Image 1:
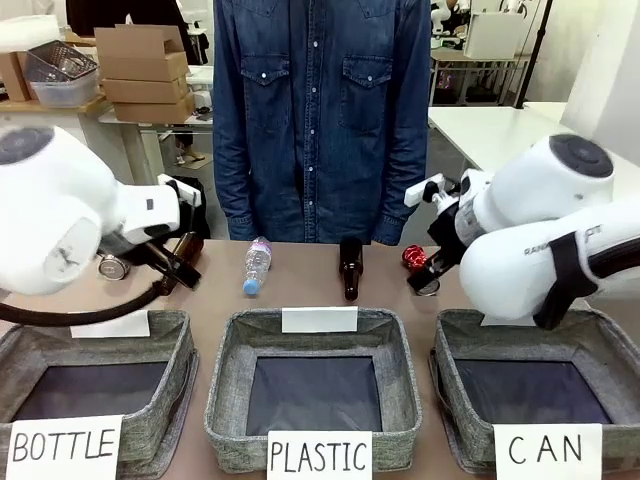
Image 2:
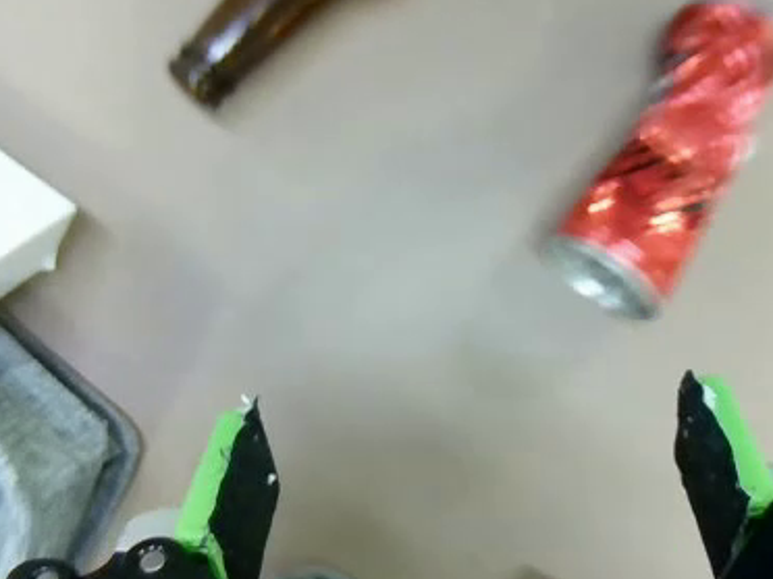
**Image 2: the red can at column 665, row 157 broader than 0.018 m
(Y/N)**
Y.

